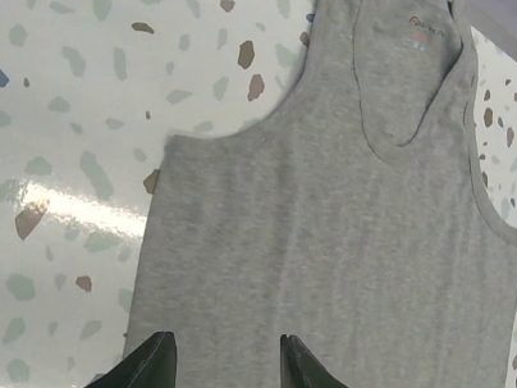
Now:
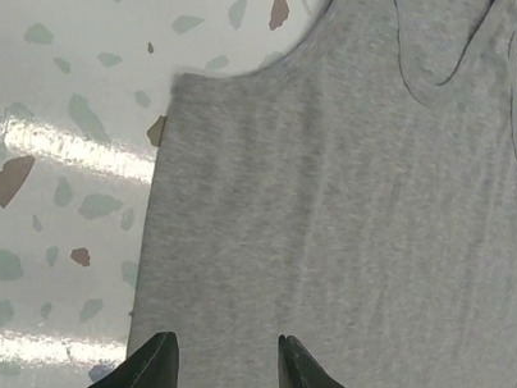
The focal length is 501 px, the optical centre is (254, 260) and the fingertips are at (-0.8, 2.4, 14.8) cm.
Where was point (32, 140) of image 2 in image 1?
[49, 186]
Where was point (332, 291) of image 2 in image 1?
[306, 324]
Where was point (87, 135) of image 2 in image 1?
[94, 183]
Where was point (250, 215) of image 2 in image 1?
[230, 253]
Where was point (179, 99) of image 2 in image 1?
[170, 155]
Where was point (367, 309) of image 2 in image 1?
[341, 342]
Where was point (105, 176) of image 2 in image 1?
[107, 216]
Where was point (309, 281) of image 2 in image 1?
[285, 313]
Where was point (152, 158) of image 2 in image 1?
[147, 203]
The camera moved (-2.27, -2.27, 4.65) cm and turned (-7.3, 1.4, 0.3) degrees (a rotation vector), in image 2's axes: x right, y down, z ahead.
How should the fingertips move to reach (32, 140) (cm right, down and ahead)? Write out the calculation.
Same point in image 1: (49, 186)
Lens distortion: small
With the camera's turn undone = (49, 186) rotated by (7.3, -1.4, -0.3) degrees = (28, 119)
Parallax in y = 119 − 140 = -21 px
Pixels from centre = 119 − 260 = -141 px
Depth = (focal length × move down − pixels from centre × move ahead) / parallax = (501 × (-2.27) − (-141) × 4.65) / (-21) = (-1137.27 − (-655.65)) / (-21) = -481.62 / (-21) = 22.9 cm
Right of the camera = (x − centre x) × depth / focal length = (32 − 254) × 22.9 / 501 = -10.1 cm
Down from the camera = (y − centre y) × depth / focal length = (140 − 260) × 22.9 / 501 = -5.5 cm
Offset = (right, down, depth) − fingertips = (-10.1, -5.5, 22.9) − (-0.8, 2.4, 14.8) = (-9.3, -7.9, 8.1) cm
If I closed now, would that point be between the fingertips? no
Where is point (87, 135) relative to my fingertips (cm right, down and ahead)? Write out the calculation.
Same point in image 1: (94, 183)
Lens distortion: small
With the camera's turn undone = (94, 183) rotated by (7.3, -1.4, -0.3) degrees = (75, 116)
Parallax in y = 116 − 135 = -19 px
Pixels from centre = 116 − 260 = -144 px
Depth = (focal length × move down − pixels from centre × move ahead) / parallax = (501 × (-2.27) − (-144) × 4.65) / (-19) = (-1137.27 − (-669.6)) / (-19) = -467.67 / (-19) = 24.6 cm
Right of the camera = (x − centre x) × depth / focal length = (87 − 254) × 24.6 / 501 = -8.2 cm
Down from the camera = (y − centre y) × depth / focal length = (135 − 260) × 24.6 / 501 = -6.1 cm
Offset = (right, down, depth) − fingertips = (-8.2, -6.1, 24.6) − (-0.8, 2.4, 14.8) = (-7.4, -8.5, 9.8) cm
If I closed now, would that point be between the fingertips? no
